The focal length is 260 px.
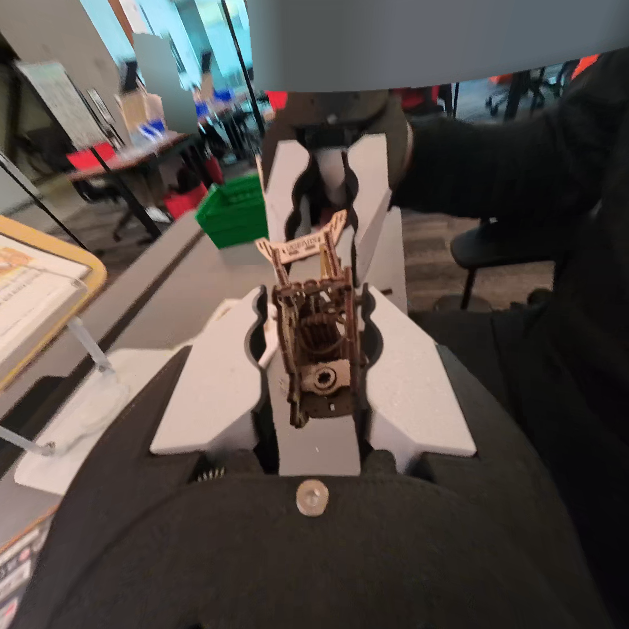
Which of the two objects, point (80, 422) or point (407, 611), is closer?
point (407, 611)

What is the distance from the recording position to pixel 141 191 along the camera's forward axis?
8.552ft

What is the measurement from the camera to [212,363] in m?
0.084

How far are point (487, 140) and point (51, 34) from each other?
8.181 meters

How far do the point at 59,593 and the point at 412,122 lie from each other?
0.343 meters

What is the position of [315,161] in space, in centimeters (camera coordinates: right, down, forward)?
(0.1, -11.6, 20.0)

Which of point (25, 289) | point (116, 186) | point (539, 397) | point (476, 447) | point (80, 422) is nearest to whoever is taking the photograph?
point (476, 447)

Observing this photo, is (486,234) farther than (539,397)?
Yes

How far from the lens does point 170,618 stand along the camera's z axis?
37mm

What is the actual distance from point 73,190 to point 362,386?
7.077 m

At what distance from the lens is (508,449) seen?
0.061 metres

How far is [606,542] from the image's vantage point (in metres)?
0.206

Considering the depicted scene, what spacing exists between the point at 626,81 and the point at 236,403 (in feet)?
1.304

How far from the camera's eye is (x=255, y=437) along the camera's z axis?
7.2cm

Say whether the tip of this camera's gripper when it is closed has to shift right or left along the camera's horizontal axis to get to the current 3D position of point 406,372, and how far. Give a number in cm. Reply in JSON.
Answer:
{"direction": "right", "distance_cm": 2.8}

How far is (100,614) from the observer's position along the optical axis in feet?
0.122

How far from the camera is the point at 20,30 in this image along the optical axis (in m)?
4.708

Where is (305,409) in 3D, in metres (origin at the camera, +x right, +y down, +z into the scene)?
(-0.005, 0.050, 0.140)

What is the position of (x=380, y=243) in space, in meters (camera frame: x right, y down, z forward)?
(0.139, -0.150, 0.554)

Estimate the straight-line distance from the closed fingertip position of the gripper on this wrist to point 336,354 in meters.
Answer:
0.041

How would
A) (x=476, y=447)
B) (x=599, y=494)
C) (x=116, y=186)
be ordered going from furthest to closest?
(x=116, y=186) > (x=599, y=494) > (x=476, y=447)

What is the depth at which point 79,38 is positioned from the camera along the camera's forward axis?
4717 millimetres

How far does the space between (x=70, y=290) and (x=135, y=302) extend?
30.3cm

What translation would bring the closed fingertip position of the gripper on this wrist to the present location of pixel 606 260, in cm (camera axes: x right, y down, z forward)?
(25.3, -3.2, 7.7)

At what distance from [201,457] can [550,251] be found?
420 mm

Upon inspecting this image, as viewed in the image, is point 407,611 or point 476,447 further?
point 476,447

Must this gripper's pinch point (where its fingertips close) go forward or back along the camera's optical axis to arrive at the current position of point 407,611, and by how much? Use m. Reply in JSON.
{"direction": "back", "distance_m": 0.114}
